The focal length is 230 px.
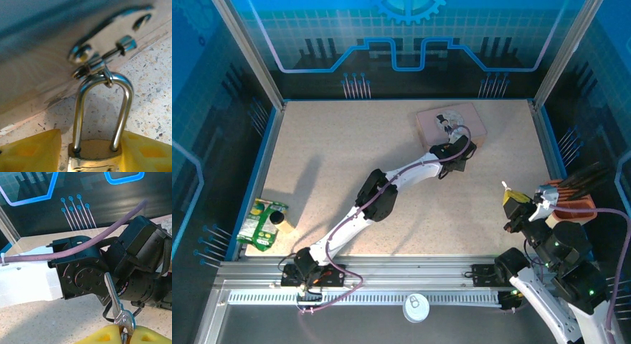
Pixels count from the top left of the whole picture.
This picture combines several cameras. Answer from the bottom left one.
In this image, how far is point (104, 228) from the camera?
2.831 ft

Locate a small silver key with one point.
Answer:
(113,296)

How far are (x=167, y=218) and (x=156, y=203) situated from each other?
184 millimetres

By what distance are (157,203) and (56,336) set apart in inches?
19.85

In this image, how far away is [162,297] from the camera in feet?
1.256

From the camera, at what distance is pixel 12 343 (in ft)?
1.888

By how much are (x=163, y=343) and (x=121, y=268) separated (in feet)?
0.779

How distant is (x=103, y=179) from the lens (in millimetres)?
768

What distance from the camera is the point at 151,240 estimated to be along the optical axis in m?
0.302

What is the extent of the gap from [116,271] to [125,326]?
223 mm

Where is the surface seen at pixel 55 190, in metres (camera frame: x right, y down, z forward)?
(-0.111, -0.251, 0.882)

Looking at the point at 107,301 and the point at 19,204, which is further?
the point at 19,204

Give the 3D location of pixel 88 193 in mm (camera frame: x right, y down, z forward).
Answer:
(10, -228, 830)

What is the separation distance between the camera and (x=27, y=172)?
88.7 cm

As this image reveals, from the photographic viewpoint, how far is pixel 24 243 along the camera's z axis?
3.386 feet

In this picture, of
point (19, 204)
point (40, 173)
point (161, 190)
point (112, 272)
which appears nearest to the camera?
point (112, 272)

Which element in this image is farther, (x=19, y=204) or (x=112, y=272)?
(x=19, y=204)

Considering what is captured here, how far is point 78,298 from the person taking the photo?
60.7cm
